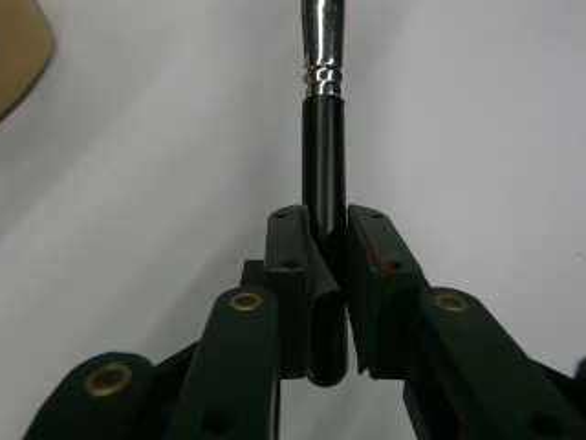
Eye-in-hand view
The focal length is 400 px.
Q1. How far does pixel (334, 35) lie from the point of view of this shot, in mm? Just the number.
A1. 96

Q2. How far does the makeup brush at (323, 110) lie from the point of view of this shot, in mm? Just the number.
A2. 93

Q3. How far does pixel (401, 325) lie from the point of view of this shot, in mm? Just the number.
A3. 70

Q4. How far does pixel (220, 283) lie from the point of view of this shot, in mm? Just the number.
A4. 131

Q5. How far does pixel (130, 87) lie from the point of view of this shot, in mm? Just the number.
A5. 149

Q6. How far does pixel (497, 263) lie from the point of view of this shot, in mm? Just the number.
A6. 137

